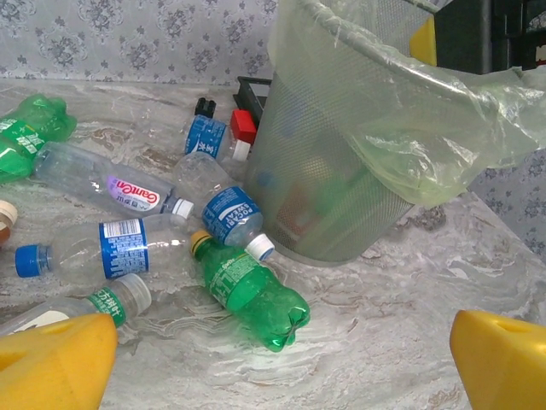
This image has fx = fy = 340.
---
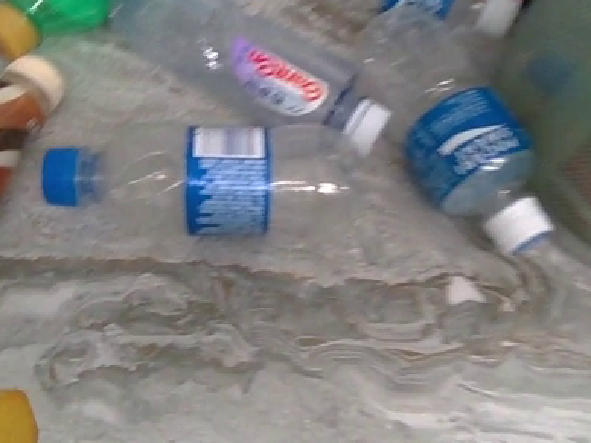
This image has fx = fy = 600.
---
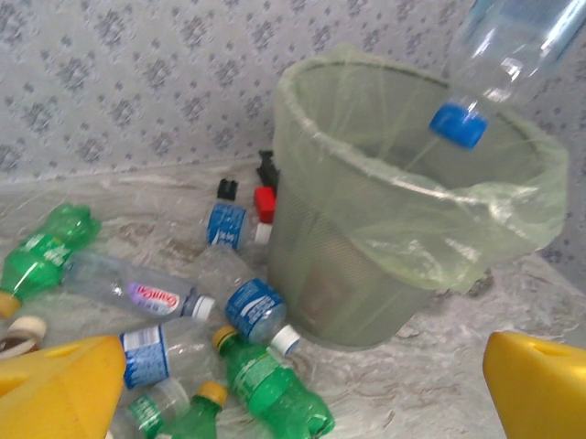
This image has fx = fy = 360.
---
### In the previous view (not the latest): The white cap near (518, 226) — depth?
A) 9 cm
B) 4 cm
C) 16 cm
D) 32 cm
D) 32 cm

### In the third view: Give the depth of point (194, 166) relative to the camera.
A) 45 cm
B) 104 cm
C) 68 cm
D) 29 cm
C) 68 cm

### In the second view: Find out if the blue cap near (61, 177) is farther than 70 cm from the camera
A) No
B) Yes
A) No

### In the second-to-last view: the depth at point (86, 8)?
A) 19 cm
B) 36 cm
B) 36 cm

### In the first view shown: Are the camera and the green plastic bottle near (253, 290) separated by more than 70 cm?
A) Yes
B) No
B) No

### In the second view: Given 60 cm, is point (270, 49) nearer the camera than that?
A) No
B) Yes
B) Yes

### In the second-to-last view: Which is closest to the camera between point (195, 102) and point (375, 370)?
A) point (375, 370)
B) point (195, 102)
A) point (375, 370)

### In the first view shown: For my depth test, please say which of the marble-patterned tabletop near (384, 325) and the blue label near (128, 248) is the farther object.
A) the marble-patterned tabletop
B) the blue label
A) the marble-patterned tabletop

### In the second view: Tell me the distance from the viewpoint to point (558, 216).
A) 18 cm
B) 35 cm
B) 35 cm

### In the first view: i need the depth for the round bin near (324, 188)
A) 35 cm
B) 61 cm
A) 35 cm

